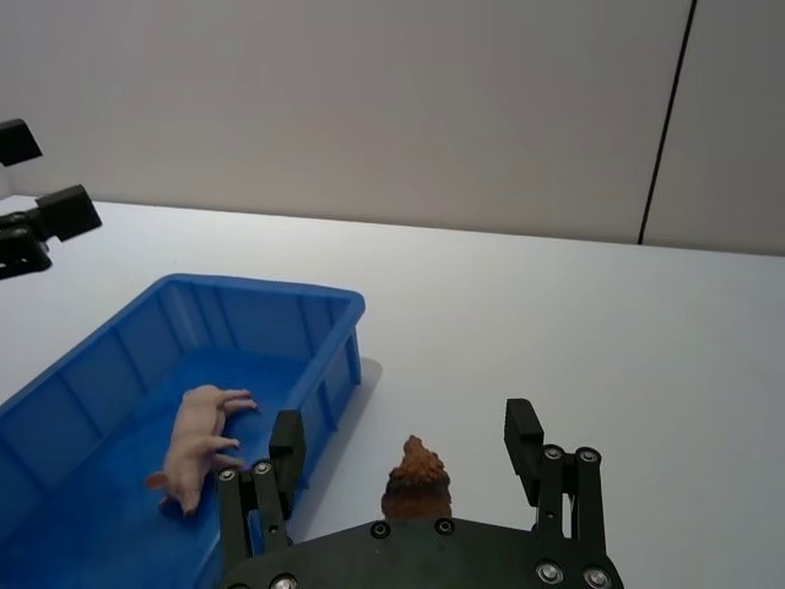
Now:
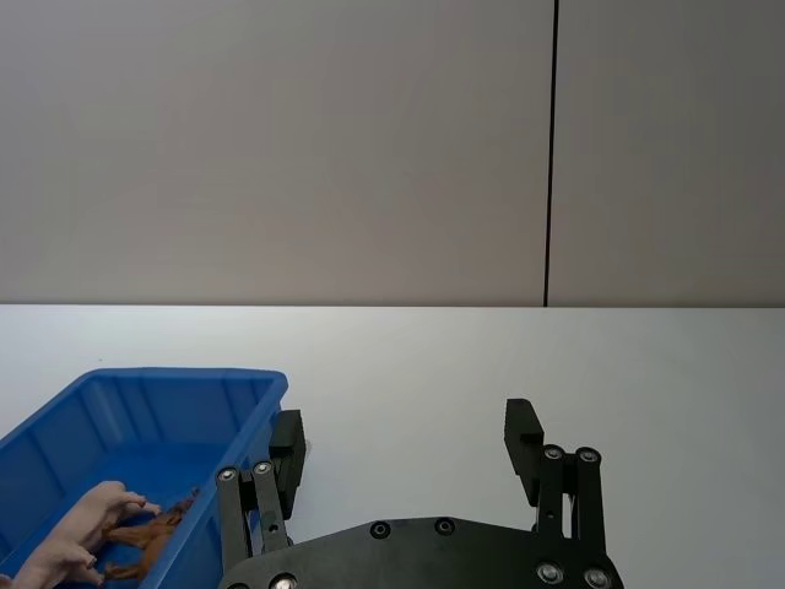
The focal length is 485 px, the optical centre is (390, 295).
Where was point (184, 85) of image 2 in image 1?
out of view
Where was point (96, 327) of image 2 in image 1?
[171, 229]
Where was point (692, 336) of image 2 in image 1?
out of view
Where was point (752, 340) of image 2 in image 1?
out of view
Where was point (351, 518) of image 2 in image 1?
hidden
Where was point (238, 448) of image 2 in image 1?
[314, 372]
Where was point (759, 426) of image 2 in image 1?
out of view
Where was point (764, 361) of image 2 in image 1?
out of view
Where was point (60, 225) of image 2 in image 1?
[137, 122]
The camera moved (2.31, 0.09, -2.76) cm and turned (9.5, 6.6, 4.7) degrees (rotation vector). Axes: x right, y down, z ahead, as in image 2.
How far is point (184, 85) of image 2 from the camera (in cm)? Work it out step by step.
Same point in image 1: out of view, so can't triangulate
Depth by eye ≈ 54.2 cm
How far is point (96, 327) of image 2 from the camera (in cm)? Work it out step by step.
Same point in image 1: (171, 229)
Lens distortion: small
Corrected for the turn = (171, 229) rotated by (-9.5, -6.6, -4.7) degrees = (100, 330)
Disparity in x = 100 - 96 = 4 px, too small to triangulate
Depth by eye ≈ 63.1 cm
